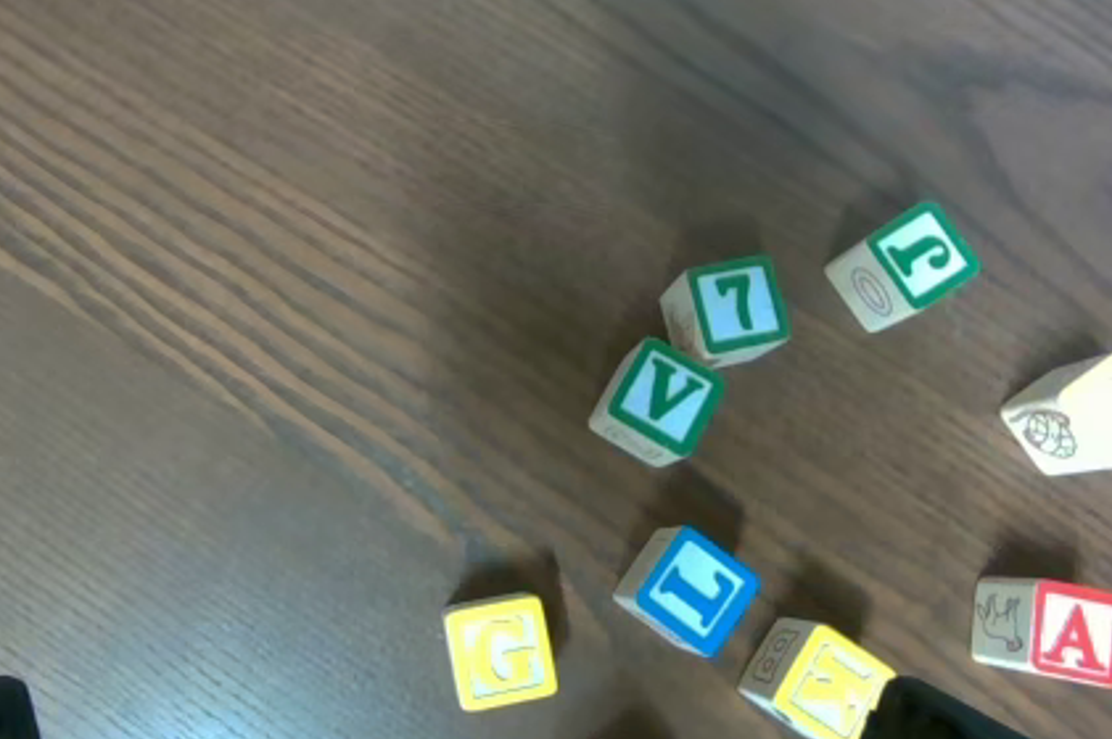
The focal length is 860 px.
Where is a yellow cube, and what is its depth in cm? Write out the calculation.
Pixel: (495, 626)
Edge pixels: (490, 601), (510, 702)
Span in pixels = √((510 - 490)² + (702 - 601)²) = 103 px
True span ≈ 3.1 cm
Distance from the camera = focal length · true span / span in pixels = 860 · 3.1 / 103 = 25.9 cm
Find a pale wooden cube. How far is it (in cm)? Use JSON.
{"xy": [1086, 415], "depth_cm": 28.0}
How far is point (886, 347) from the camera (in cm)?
31.2
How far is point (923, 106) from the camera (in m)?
0.327
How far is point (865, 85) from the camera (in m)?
0.328
